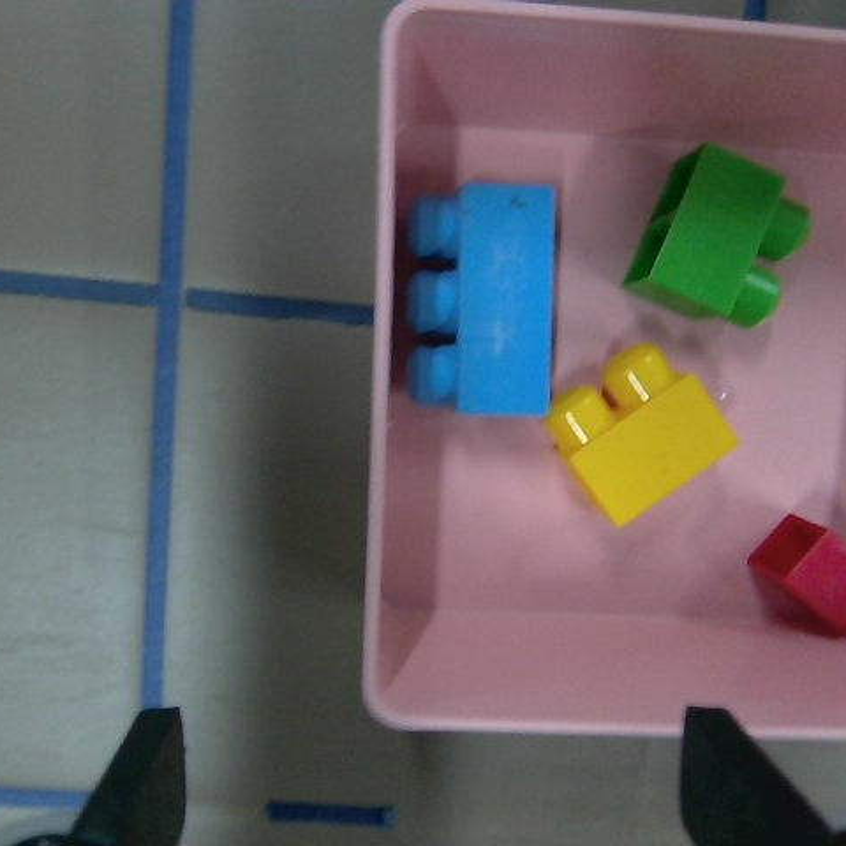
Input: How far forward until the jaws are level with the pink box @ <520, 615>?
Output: The pink box @ <520, 615>: 20.4cm.
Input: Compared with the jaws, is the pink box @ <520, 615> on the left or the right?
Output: The pink box @ <520, 615>? right.
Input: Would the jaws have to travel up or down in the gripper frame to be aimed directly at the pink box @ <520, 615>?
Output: It's down.
